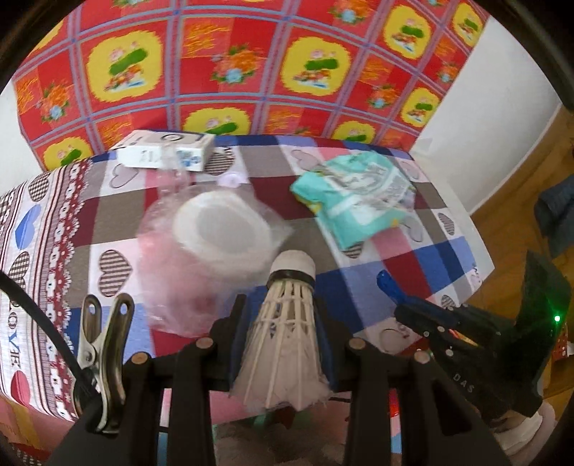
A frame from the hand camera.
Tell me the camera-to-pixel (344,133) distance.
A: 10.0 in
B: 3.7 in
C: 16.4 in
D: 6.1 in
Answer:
C: 16.4 in
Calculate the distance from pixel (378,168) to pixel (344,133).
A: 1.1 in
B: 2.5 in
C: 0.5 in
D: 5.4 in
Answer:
D: 5.4 in
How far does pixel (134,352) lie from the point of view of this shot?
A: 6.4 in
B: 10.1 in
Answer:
A: 6.4 in
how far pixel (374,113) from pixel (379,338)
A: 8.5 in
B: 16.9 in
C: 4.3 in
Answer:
B: 16.9 in
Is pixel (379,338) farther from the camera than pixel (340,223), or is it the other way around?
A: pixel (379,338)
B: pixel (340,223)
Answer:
B: pixel (340,223)
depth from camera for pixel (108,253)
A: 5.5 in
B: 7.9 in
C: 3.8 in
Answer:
B: 7.9 in
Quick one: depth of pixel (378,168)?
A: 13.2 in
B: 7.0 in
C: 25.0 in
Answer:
A: 13.2 in
